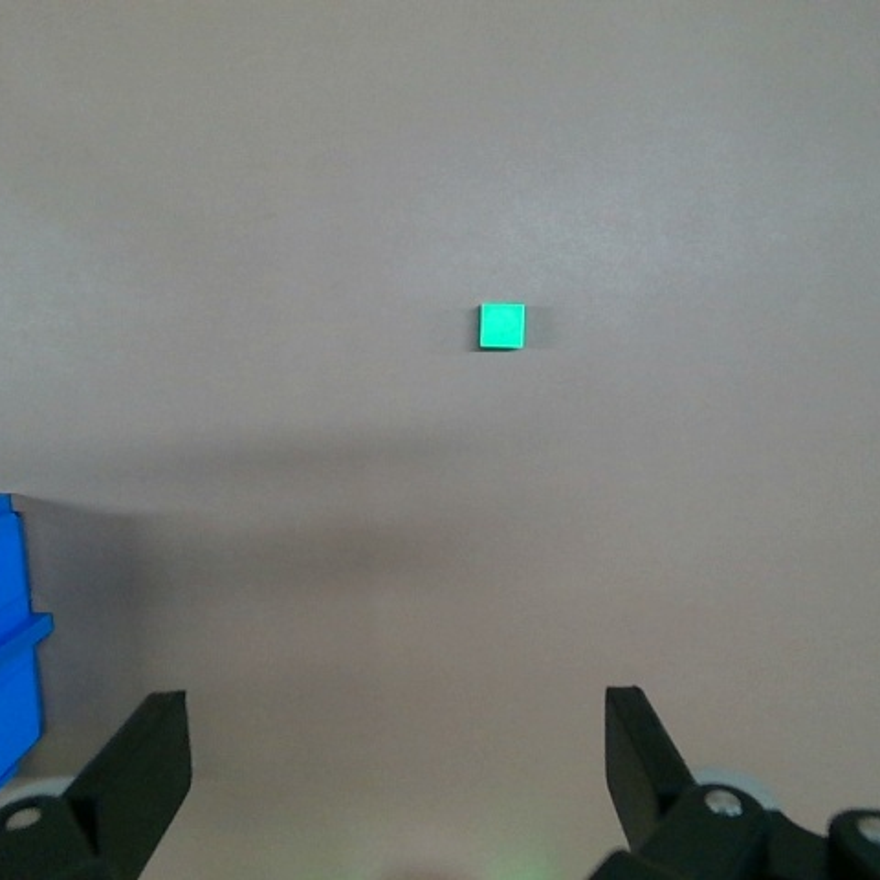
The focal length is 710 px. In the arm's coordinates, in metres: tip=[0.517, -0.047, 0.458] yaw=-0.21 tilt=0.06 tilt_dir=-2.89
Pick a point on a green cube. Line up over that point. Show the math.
Green cube: pixel (503, 319)
Spot straight below the gripper: (456, 435)
Error right in the image ≈ 0.039 m
Error up in the image ≈ 0.098 m
Image right, in the arm's axes = (cos(yaw), sin(yaw)) = (cos(-0.21), sin(-0.21)) = (0.978, -0.208)
Image up, in the arm's axes = (-sin(yaw), cos(yaw)) = (0.208, 0.978)
Move = error right × image right + error up × image up = 0.039 × (0.978, -0.208) + 0.098 × (0.208, 0.978) = (0.059, 0.088) m
New position = tip + move = (0.517, -0.047) + (0.059, 0.088) = (0.576, 0.041) m
Length of the move = √(0.059² + 0.088²) = 0.106 m
Lined up already (within 0.02 m)? 0.106 ≥ 0.02, so no
